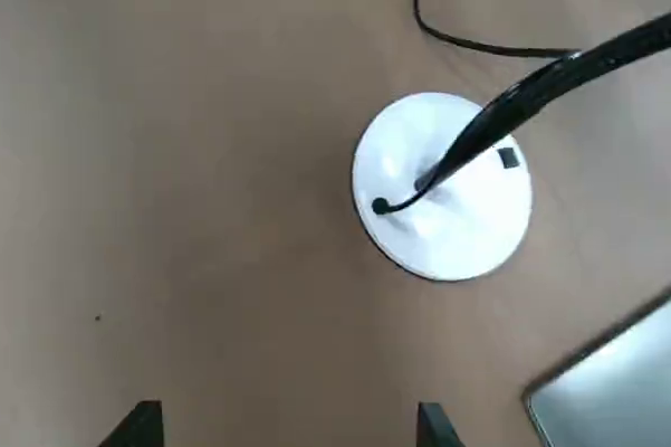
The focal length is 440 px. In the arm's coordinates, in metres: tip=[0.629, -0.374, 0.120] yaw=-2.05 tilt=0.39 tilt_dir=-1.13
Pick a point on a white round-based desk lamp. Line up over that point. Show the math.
White round-based desk lamp: at (444, 202)
Where the gripper would land: (259, 383)
Error right in the picture ≈ 0.130 m
Error up in the picture ≈ 0.125 m
Picture right, in the arm's axes = (cos(yaw), sin(yaw)) = (cos(-2.05), sin(-2.05)) = (-0.461, -0.887)
Picture up, in the arm's axes = (-sin(yaw), cos(yaw)) = (0.887, -0.461)
Move = error right * picture right + error up * picture up = 0.130 * (-0.461, -0.887) + 0.125 * (0.887, -0.461) = (0.051, -0.173) m
New position = tip + move = (0.629, -0.374) + (0.051, -0.173) = (0.680, -0.547) m
Distance to move = sqrt(0.051^2 + (-0.173)^2) = 0.180 m
Lined up already (within 0.02 m)? 0.180 >= 0.02, so no
